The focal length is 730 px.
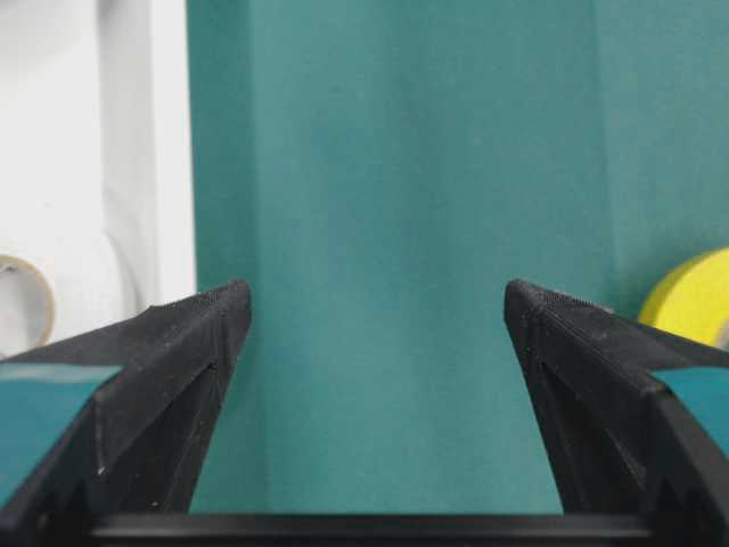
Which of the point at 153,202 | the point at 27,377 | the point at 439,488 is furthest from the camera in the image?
the point at 439,488

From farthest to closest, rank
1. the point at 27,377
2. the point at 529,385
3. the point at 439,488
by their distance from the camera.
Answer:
the point at 439,488, the point at 529,385, the point at 27,377

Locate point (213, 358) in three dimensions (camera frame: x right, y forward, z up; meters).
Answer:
(-0.027, 0.143, -0.018)

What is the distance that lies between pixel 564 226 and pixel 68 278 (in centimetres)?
16.1

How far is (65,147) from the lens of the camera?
24.8 centimetres

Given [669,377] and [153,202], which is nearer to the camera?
[669,377]

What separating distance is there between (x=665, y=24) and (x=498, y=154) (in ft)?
0.243

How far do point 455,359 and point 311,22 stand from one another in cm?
12.6

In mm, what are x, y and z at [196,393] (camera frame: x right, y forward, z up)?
(-30, 139, -24)

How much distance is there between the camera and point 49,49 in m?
0.252

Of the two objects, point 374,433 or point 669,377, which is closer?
point 669,377

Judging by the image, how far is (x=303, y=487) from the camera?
0.771 feet

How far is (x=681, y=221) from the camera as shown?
0.241 metres

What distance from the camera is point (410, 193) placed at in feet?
0.801

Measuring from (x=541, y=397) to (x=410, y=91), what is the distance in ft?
0.451

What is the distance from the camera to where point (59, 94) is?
0.821 ft

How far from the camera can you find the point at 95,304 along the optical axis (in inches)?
8.97

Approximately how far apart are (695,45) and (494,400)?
0.457 ft

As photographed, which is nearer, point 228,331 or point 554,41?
point 228,331

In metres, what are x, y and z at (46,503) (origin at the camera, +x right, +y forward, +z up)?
(-0.034, 0.080, -0.026)

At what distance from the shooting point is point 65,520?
8.6cm

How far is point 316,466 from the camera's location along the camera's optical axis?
0.773 feet
